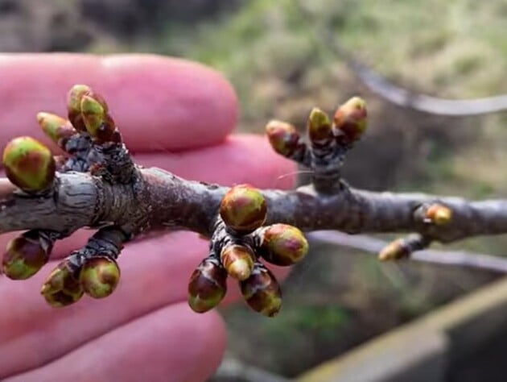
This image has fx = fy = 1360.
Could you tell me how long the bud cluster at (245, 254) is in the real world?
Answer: 21 mm
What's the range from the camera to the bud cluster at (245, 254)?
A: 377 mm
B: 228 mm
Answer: B
